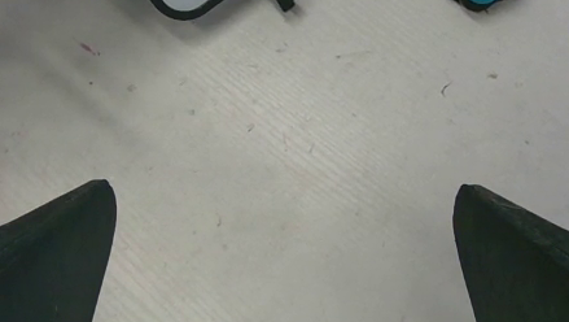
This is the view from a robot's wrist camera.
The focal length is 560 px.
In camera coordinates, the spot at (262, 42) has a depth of 34.6cm.
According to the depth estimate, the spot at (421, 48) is 33.2cm from the camera.
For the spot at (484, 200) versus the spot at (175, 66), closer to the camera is the spot at (484, 200).
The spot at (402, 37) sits 33.5cm from the camera.
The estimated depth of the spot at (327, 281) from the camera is 31.8cm.
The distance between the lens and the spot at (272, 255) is 32.4cm.
